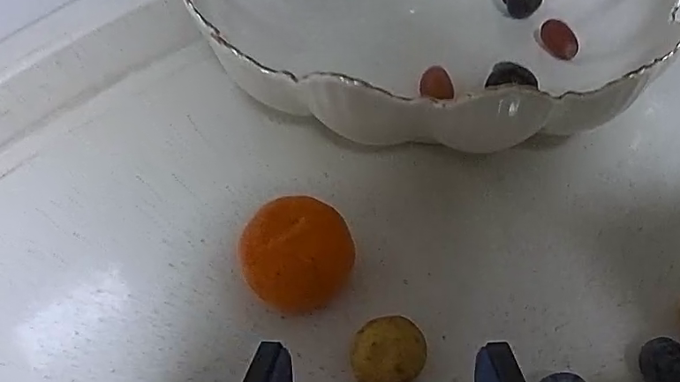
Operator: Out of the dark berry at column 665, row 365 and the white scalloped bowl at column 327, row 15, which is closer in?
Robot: The dark berry
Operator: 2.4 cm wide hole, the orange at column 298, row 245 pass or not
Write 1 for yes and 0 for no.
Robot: 0
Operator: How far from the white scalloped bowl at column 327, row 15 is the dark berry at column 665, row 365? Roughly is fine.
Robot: Roughly 29 cm
